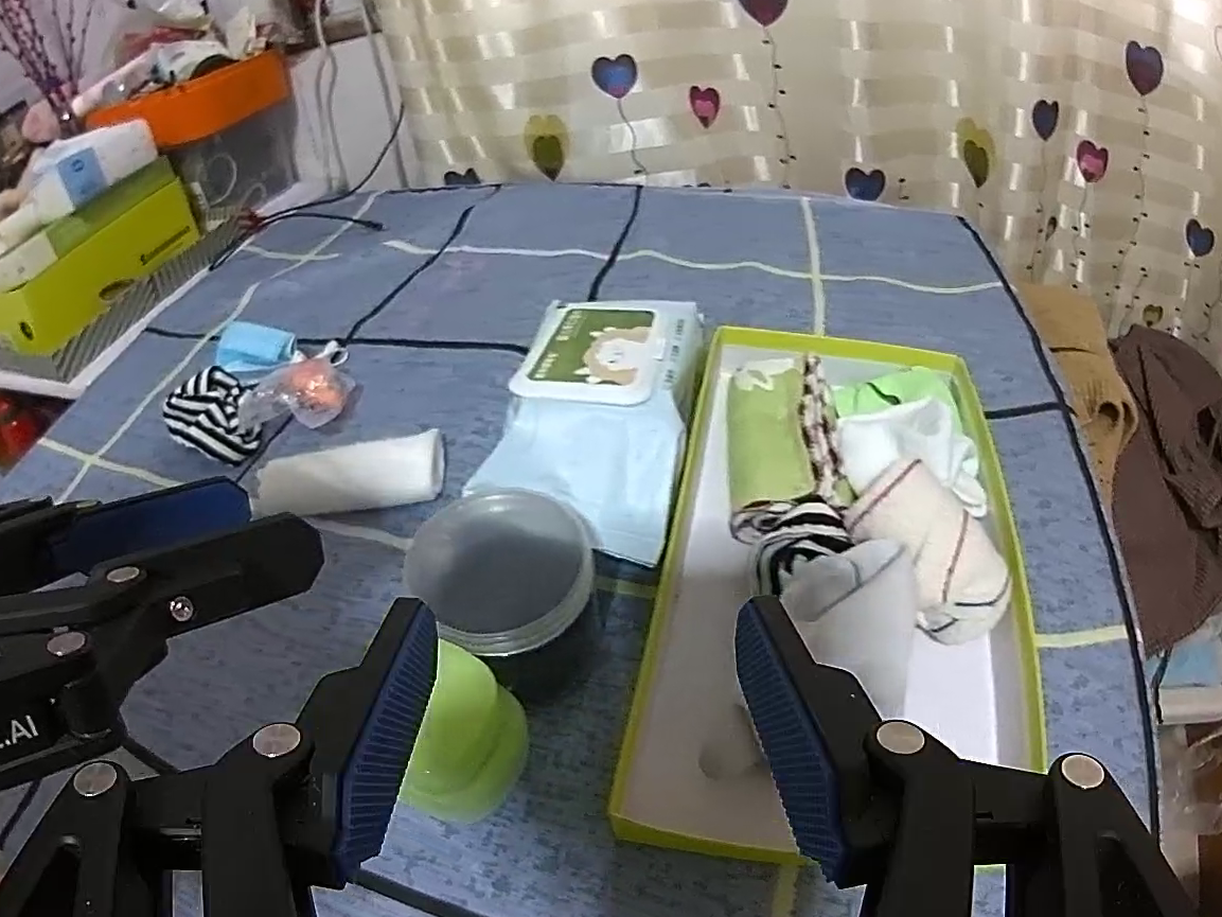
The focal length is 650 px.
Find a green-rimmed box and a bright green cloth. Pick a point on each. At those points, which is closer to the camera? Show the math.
Green-rimmed box: pixel (975, 694), depth ≈ 22.1 cm
Bright green cloth: pixel (769, 464), depth ≈ 29.1 cm
Depths: 22.1 < 29.1
Answer: green-rimmed box
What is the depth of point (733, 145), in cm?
66.3
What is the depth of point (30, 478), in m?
0.386
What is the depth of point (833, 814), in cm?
6.6
